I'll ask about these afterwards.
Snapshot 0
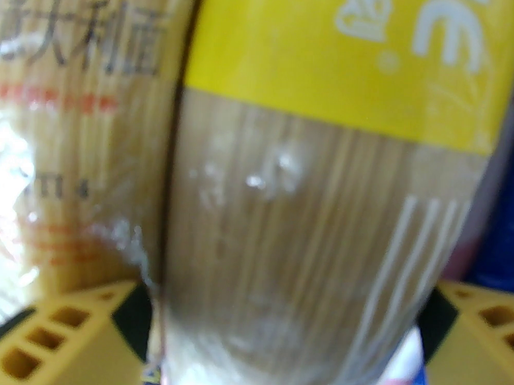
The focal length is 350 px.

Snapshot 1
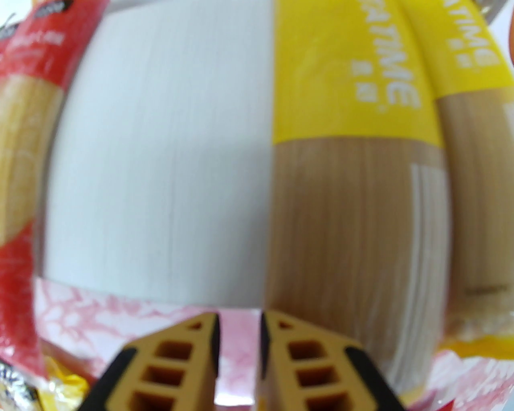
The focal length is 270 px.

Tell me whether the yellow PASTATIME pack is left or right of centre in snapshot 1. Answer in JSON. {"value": "right"}
